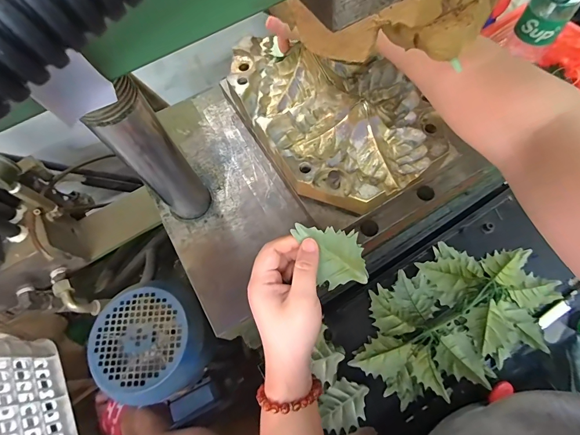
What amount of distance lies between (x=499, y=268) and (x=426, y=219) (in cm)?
13.7

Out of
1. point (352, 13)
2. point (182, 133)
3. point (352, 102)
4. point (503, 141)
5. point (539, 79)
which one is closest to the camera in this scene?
point (352, 13)

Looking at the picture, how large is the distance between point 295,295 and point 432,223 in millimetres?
269

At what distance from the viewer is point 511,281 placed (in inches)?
18.19

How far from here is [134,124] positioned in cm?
27.6

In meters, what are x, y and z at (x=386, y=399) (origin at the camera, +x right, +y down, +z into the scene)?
(0.123, 0.231, 0.422)

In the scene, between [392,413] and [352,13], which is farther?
[392,413]

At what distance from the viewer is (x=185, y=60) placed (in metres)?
0.830

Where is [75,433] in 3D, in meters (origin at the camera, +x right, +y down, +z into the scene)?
(-0.390, 0.392, 0.624)

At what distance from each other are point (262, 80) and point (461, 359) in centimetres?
44.2

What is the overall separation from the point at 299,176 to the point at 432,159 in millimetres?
143

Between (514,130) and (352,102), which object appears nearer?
(514,130)

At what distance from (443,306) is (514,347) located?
0.095m

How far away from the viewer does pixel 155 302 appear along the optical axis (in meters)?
0.561

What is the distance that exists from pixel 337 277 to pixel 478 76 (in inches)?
8.33

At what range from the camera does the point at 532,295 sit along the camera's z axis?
1.496ft

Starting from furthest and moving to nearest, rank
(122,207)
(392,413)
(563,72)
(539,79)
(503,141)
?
(122,207), (563,72), (392,413), (503,141), (539,79)

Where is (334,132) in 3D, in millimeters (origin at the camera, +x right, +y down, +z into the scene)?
(51, -97, 374)

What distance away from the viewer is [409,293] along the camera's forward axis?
0.475m

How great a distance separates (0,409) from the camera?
1.690 feet

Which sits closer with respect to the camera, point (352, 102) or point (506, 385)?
point (352, 102)

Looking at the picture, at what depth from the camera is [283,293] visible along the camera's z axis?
29.7cm

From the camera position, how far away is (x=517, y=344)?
0.427 metres
